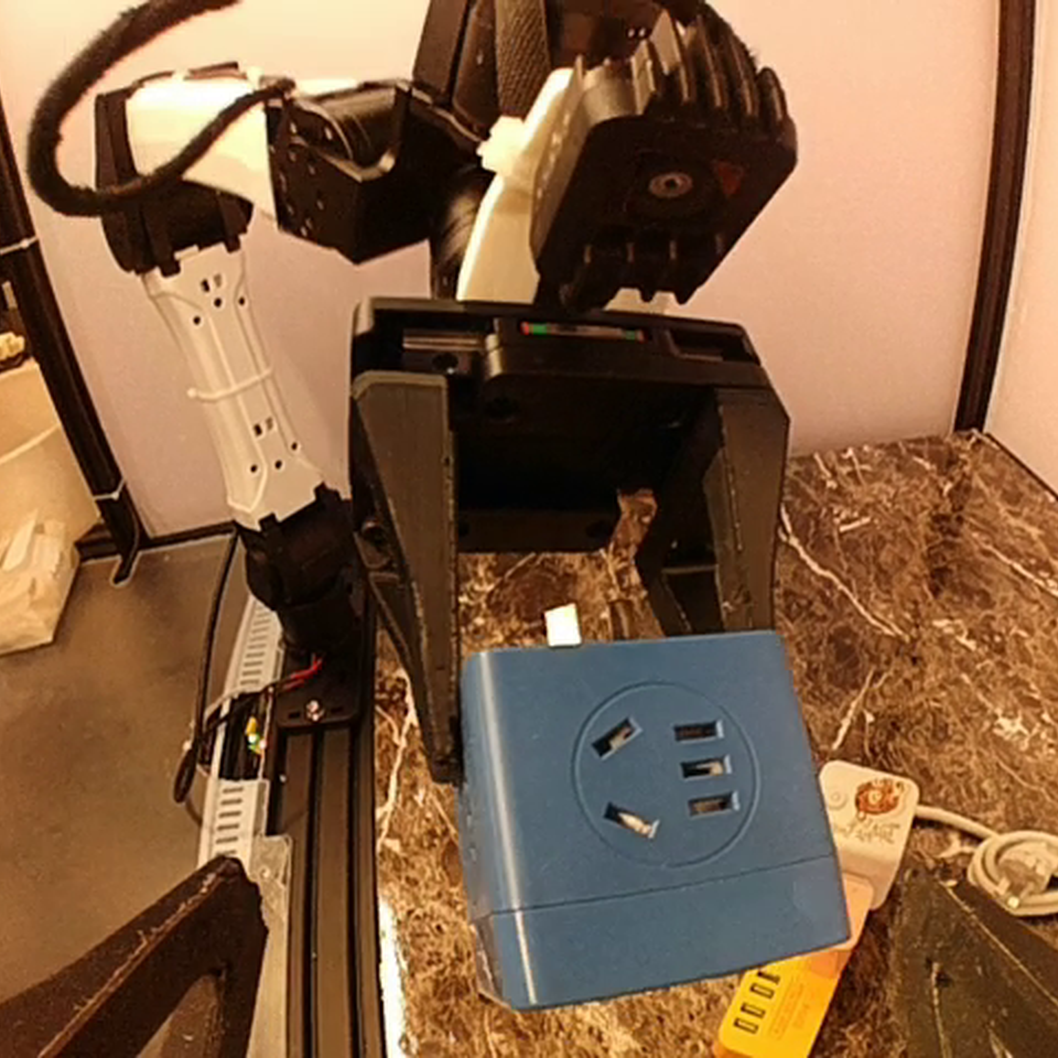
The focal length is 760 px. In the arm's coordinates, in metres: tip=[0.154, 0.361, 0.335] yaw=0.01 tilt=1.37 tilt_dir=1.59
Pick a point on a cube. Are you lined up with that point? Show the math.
Cube: at (644, 805)
Where the gripper would land if lowered vertically: (586, 947)
Error right in the picture ≈ 0.009 m
Error up in the picture ≈ 0.022 m
Picture right, in the arm's axes = (cos(yaw), sin(yaw)) = (cos(0.01), sin(0.01)) = (1.000, 0.010)
Picture up, in the arm's axes = (-sin(yaw), cos(yaw)) = (-0.010, 1.000)
Move = error right × picture right + error up × picture up = 0.009 × (1.000, 0.010) + 0.022 × (-0.010, 1.000) = (0.009, 0.022) m
New position = tip + move = (0.154, 0.361) + (0.009, 0.022) = (0.163, 0.383) m
Length of the move = √(0.009² + 0.022²) = 0.024 m
Lined up (within 0.02 m)? 0.024 ≥ 0.02, so no
